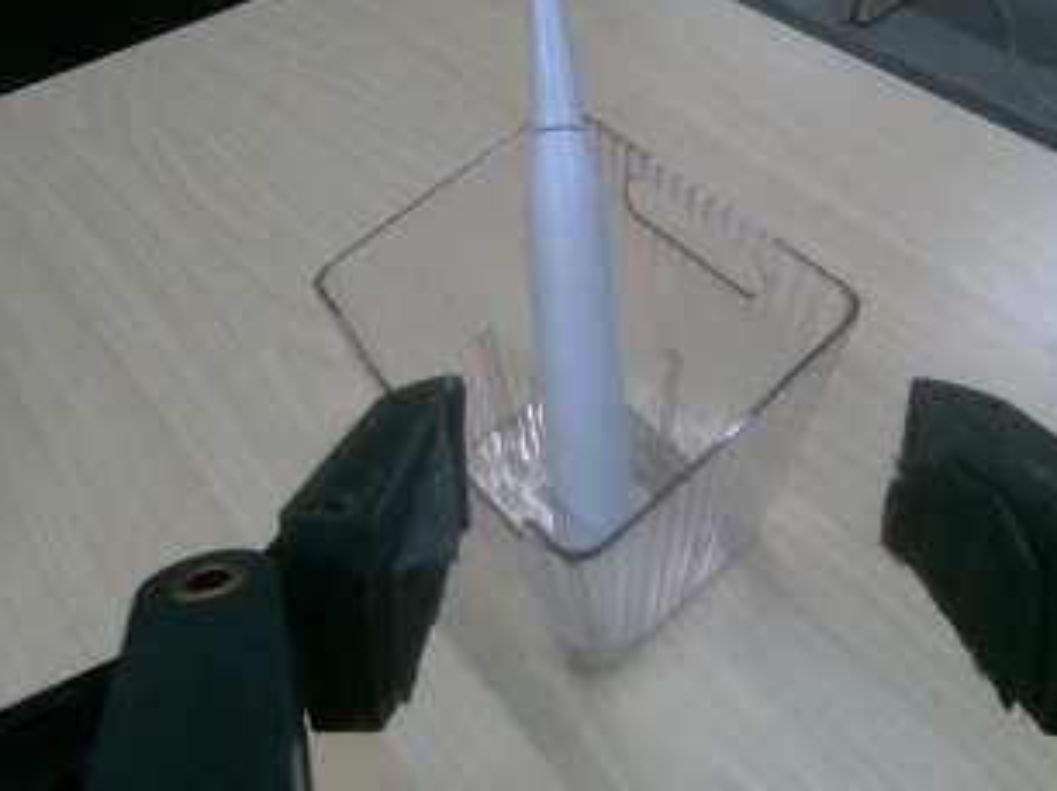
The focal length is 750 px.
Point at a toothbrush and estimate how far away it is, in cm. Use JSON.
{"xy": [575, 309], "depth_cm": 20.8}
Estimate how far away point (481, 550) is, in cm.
26.2
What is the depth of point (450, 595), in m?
0.25
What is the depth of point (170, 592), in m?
0.06
